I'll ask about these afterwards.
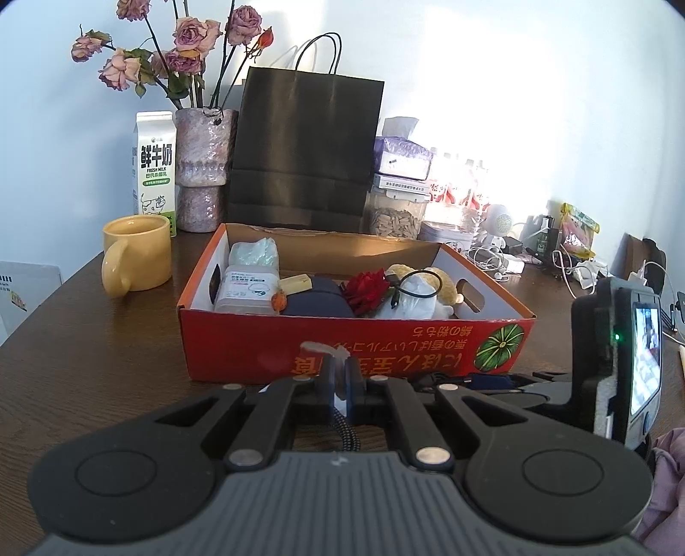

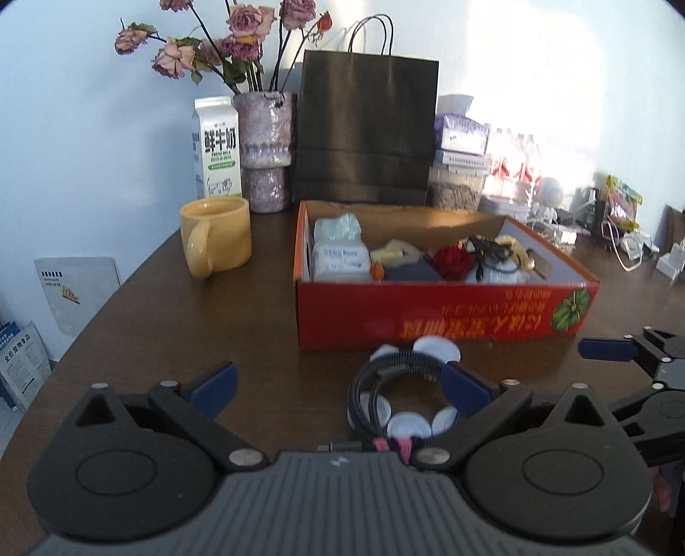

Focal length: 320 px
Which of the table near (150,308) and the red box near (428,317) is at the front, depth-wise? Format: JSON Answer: {"value": "red box"}
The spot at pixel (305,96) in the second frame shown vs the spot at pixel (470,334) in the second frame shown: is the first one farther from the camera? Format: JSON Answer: {"value": true}
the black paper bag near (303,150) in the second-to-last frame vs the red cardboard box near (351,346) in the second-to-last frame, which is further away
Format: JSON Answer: {"value": "black paper bag"}
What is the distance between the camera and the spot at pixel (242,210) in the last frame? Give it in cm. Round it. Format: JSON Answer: {"value_cm": 38}
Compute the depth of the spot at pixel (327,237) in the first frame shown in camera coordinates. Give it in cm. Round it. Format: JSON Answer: {"value_cm": 43}
